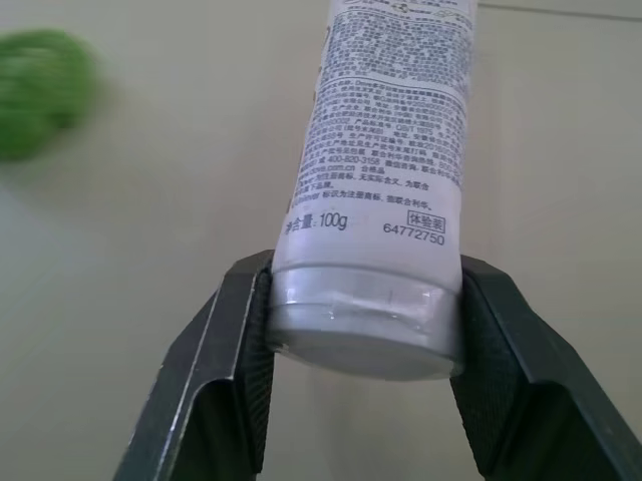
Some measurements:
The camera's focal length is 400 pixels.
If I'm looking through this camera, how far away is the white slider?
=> This image doesn't seem to have a white slider in it.
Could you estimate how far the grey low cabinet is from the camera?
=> I can't answer that: there isn't a grey low cabinet in the photo.
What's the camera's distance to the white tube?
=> Somewhere near 8.3 cm.
